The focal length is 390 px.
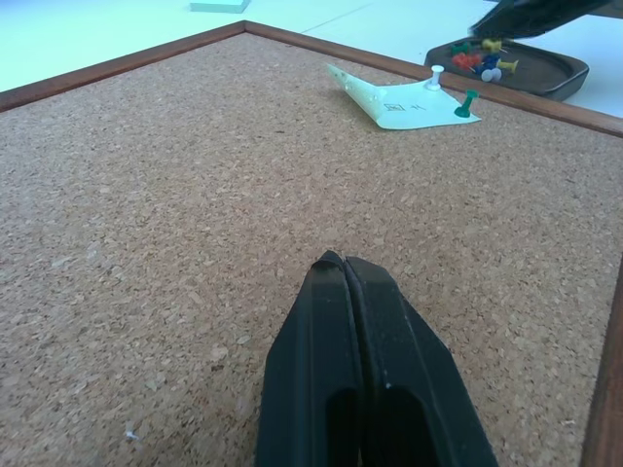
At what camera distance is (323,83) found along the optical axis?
0.723ft

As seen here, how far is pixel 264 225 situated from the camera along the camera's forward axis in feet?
0.429

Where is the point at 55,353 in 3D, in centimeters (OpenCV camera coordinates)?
(-6.4, 3.0, 9.4)

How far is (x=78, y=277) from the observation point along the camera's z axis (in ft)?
0.367

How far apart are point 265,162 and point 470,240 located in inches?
3.33

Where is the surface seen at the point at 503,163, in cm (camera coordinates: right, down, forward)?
(8.2, -3.1, 16.3)

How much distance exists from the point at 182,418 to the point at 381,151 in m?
0.128

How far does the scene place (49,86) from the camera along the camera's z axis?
0.204 meters

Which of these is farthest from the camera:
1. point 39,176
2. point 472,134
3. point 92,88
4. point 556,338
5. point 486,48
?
point 486,48

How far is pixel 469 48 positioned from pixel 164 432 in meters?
0.289

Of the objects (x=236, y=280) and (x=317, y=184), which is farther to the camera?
(x=317, y=184)

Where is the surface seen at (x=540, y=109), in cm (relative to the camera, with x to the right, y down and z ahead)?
(12.0, -6.7, 19.9)

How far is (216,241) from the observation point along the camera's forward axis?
12.4cm

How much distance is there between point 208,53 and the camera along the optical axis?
0.829ft

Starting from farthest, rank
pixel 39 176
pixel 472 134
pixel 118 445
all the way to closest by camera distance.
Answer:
pixel 472 134 > pixel 39 176 > pixel 118 445

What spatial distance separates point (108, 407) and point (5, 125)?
0.161 m

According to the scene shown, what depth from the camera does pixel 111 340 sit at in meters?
0.098

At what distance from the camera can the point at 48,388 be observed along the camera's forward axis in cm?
8.8

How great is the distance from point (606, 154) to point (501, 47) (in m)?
0.144

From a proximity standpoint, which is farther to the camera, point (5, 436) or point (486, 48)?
point (486, 48)

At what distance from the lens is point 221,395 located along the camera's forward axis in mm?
88

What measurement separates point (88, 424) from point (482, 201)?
0.457 feet

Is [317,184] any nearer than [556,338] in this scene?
No
